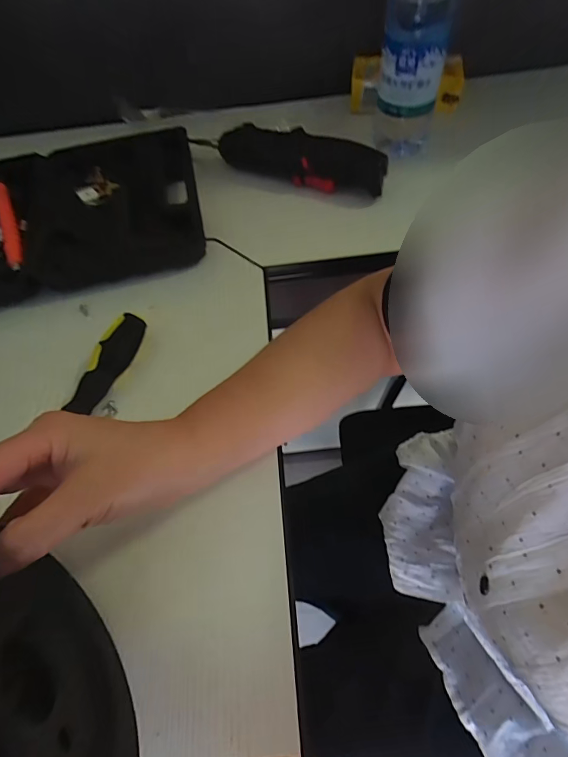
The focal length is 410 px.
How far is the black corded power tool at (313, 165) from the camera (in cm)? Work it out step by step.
Edge pixels: (221, 136), (384, 179)
Physical size parallel to the image plane ≈ 18.4 cm
Size in pixels = √((384 − 221)² + (179 − 136)²) = 169 px
Depth = focal length × physical size ÷ size in pixels = 410 × 18.4 ÷ 169 = 44.6 cm
